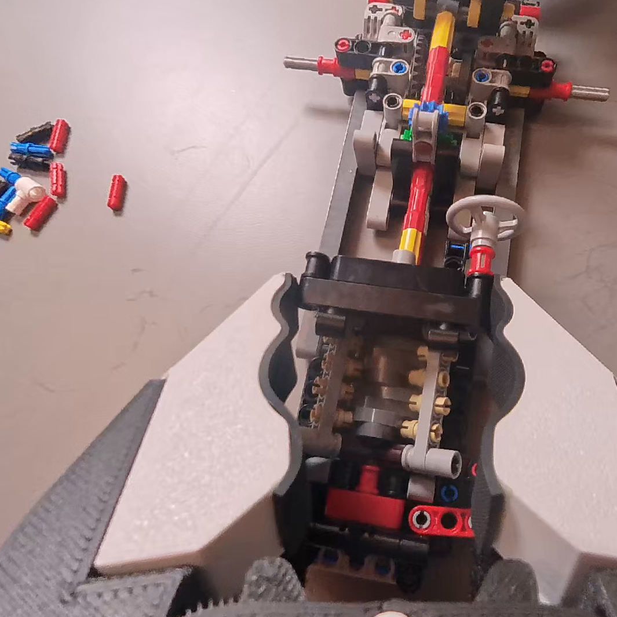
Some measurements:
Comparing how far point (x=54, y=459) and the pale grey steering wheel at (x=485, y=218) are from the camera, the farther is point (x=54, y=459).
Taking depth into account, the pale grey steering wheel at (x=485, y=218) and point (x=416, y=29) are 10 cm apart.
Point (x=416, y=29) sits 18 cm from the camera.
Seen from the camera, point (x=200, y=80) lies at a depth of 24 cm.
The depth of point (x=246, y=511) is 7 cm.
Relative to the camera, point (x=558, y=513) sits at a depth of 6 cm.
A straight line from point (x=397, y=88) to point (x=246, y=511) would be 16 cm long.
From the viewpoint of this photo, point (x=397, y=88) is 17 cm away.
